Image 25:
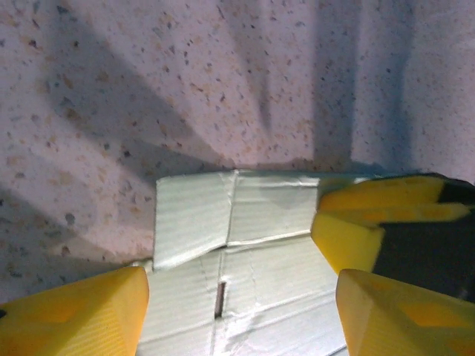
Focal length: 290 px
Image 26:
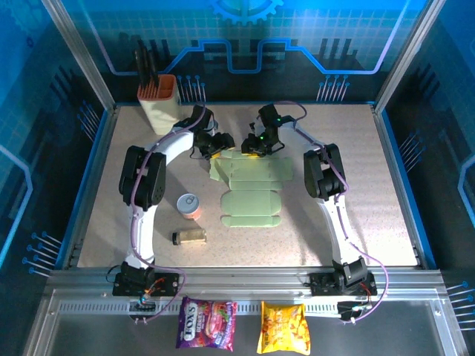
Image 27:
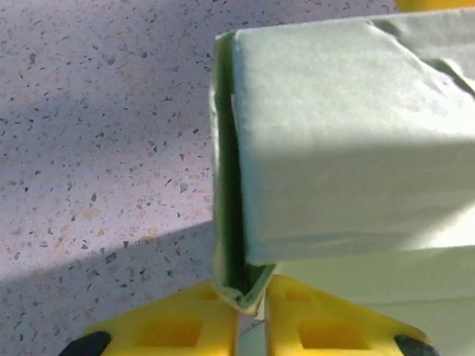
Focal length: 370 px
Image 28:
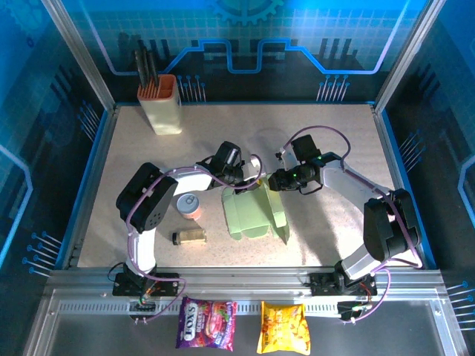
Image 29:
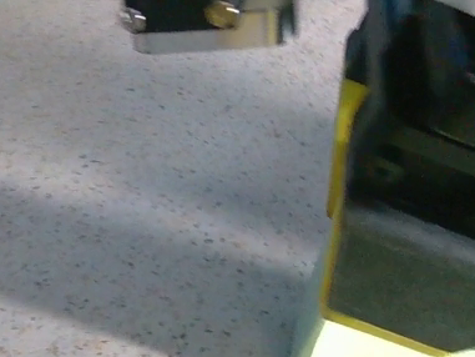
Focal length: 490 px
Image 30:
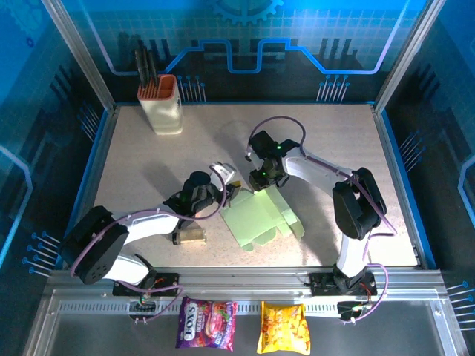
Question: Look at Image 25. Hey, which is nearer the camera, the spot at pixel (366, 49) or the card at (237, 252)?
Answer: the card at (237, 252)

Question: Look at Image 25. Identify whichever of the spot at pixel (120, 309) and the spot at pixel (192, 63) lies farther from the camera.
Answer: the spot at pixel (192, 63)

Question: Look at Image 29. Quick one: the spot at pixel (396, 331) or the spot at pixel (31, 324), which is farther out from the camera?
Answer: the spot at pixel (31, 324)

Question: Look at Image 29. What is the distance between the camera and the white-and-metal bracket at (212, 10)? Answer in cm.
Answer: 10.3 centimeters

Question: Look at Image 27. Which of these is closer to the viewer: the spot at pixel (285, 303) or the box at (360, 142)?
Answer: the box at (360, 142)

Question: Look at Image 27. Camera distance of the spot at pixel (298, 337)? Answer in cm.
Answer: 6.4 centimeters

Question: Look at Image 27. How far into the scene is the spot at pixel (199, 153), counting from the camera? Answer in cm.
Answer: 16.5 centimeters

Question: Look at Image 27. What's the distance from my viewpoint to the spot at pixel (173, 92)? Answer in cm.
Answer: 17.9 centimeters

